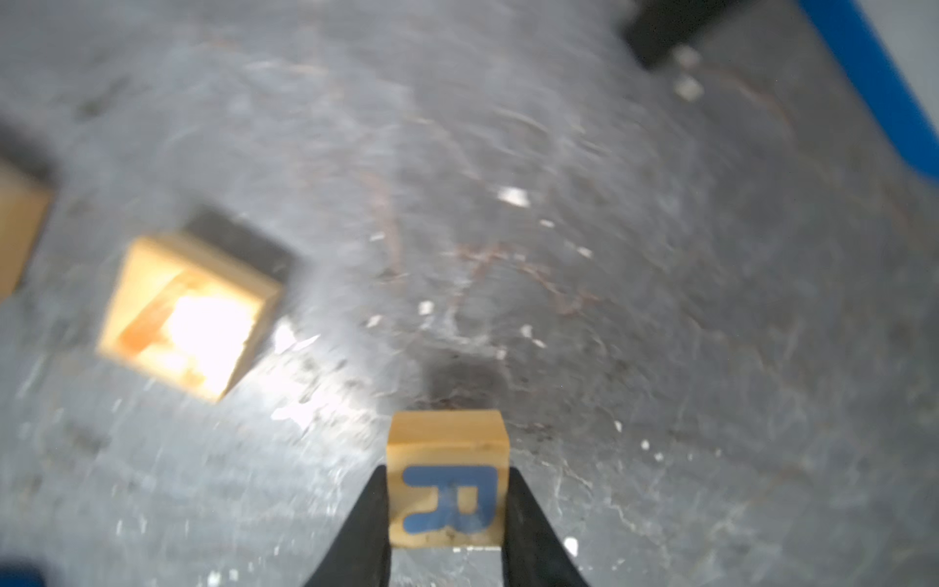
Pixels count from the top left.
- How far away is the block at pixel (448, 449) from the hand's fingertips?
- 2.1cm
